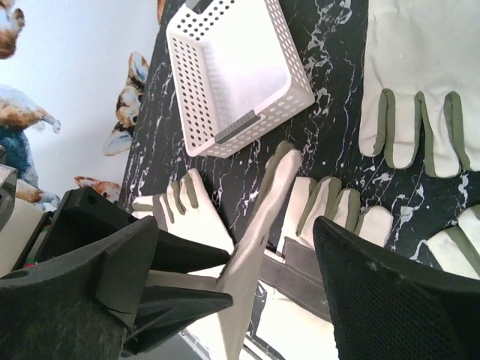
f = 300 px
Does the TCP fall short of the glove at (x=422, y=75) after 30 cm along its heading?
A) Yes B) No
B)
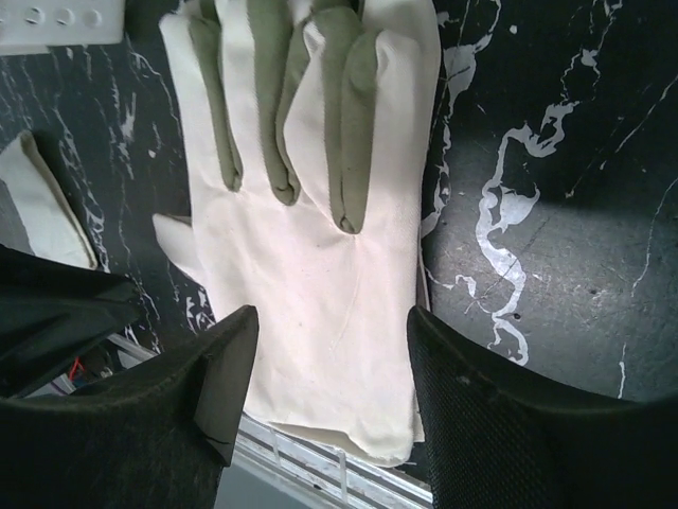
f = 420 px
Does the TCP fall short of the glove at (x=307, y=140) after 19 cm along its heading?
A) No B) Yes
A)
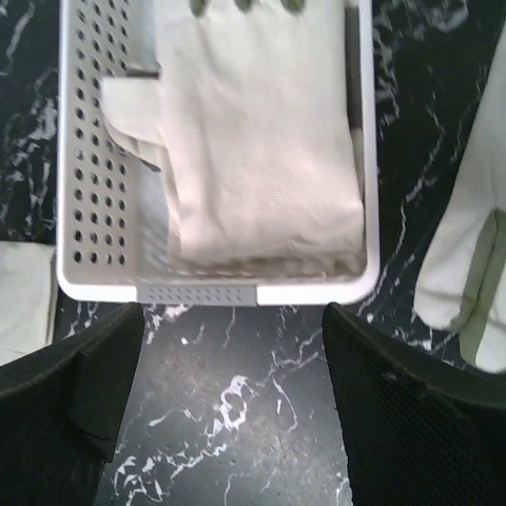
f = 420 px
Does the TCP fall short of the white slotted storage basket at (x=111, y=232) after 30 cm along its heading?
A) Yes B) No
B)
